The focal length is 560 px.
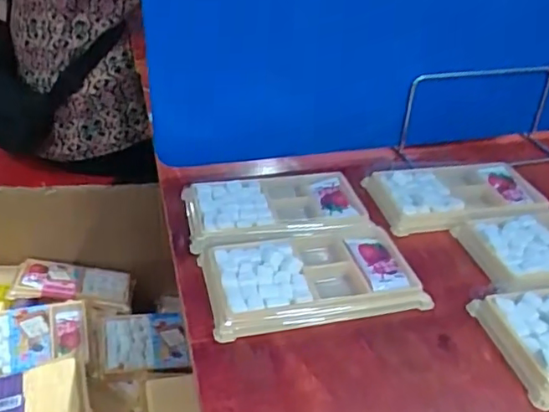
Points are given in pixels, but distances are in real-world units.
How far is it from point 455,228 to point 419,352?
135mm

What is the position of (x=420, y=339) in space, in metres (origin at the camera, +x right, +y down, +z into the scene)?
(0.088, 0.080, 0.338)

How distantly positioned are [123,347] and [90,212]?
0.167m

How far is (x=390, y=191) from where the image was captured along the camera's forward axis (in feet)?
1.519

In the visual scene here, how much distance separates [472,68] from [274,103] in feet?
0.653

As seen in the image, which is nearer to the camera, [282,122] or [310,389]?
[310,389]

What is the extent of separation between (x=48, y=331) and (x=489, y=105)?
0.505 metres

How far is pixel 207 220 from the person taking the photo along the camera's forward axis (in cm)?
41.5

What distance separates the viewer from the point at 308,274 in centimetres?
37.2

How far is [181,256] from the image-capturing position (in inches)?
15.73

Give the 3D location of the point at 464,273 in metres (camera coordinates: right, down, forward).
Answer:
(0.133, 0.047, 0.392)

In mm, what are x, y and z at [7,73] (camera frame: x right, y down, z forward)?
(-434, -216, 918)

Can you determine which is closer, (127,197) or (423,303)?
(423,303)

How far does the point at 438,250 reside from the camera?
41.6 cm

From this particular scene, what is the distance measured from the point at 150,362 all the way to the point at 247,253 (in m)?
0.304

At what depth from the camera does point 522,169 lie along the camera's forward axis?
515mm

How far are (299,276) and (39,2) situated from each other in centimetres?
63.3

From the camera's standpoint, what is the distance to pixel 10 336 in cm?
58.8

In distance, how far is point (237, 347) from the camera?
33.0 cm

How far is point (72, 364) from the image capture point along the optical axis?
567mm

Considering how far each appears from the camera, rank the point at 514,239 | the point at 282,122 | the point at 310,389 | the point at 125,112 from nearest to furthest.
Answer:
the point at 310,389 < the point at 514,239 < the point at 282,122 < the point at 125,112

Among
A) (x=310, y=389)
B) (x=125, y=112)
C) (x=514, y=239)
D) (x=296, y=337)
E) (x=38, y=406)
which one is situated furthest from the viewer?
(x=125, y=112)

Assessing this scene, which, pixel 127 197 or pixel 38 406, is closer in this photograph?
pixel 38 406
